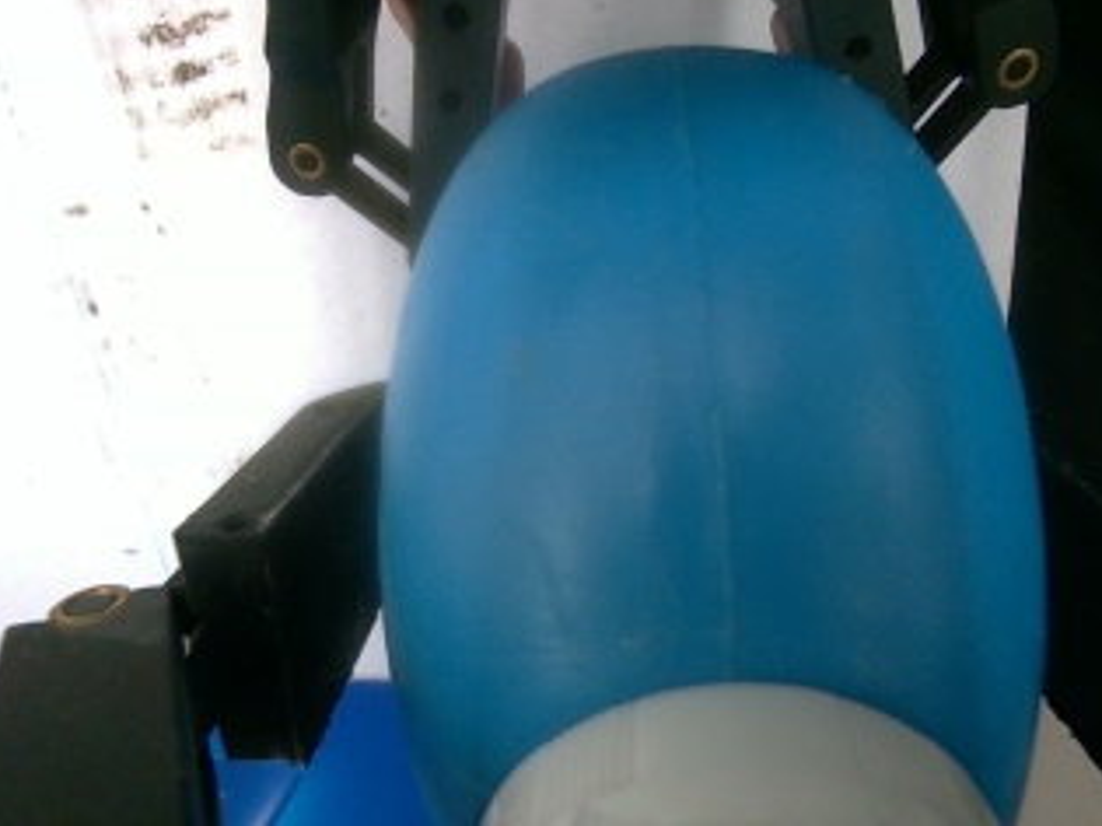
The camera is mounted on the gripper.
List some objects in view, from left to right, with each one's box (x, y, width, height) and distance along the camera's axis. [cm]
- blue plastic object: [273, 682, 157, 144]; 25.3 cm
- blue plastic object: [381, 49, 662, 773]; 8.1 cm

